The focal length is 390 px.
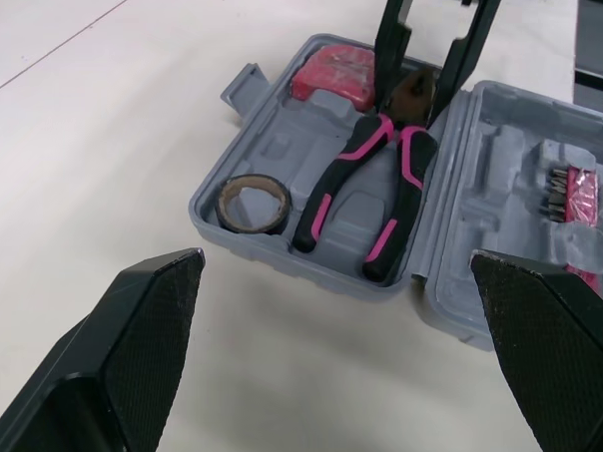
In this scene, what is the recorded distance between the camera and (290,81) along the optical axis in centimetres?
28.4

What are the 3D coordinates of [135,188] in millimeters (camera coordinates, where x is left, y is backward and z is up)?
(99, -232, 23)

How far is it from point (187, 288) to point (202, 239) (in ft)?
0.408

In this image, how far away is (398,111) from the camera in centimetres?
24.2

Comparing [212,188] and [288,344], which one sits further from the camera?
[212,188]

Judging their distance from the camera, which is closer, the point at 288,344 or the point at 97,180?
the point at 288,344

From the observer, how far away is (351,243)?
214 mm

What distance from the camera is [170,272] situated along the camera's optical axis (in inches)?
3.18

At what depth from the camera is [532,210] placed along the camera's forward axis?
0.774 feet

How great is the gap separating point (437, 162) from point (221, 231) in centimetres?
13.8

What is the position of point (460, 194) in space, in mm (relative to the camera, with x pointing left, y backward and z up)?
(-91, -225, 18)

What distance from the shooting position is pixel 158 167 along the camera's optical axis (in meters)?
0.242

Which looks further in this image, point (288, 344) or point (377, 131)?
point (377, 131)

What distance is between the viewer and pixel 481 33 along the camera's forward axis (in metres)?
0.207

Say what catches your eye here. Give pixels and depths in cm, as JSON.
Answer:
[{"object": "open tool case", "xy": [308, 265], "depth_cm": 19.2}]

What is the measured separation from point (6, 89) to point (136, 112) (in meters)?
0.100

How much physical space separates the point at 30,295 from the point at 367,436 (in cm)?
17.5

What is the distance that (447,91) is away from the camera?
0.728ft
